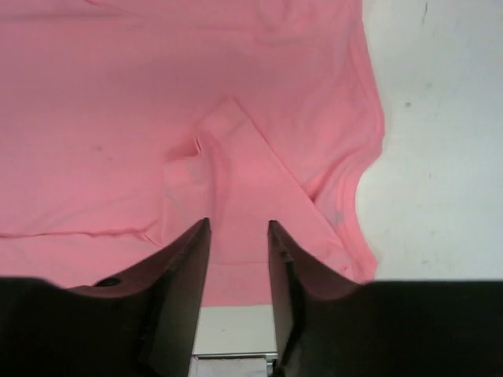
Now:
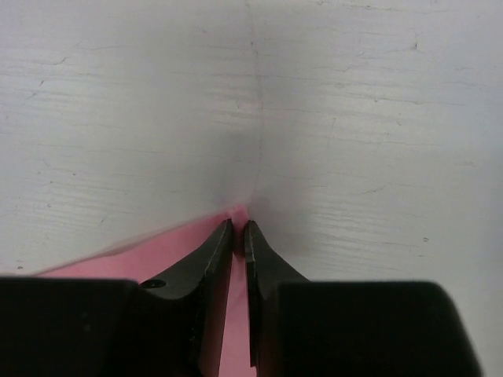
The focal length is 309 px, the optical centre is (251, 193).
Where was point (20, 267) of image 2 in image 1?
out of view
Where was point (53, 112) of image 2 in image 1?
out of view
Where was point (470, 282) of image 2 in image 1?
out of view
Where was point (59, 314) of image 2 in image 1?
on the gripper
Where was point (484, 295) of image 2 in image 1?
out of view
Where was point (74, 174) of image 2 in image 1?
out of view
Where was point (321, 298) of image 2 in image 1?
on the gripper
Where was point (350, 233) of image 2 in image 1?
out of view
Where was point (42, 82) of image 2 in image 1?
out of view
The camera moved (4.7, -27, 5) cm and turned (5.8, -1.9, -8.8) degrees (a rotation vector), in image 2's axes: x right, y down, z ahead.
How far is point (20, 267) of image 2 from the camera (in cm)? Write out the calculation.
In image 1: out of view, so can't triangulate
Depth ≈ 16.9 cm
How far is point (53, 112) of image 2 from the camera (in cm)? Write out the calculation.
In image 1: out of view, so can't triangulate
Depth ≈ 14.0 cm
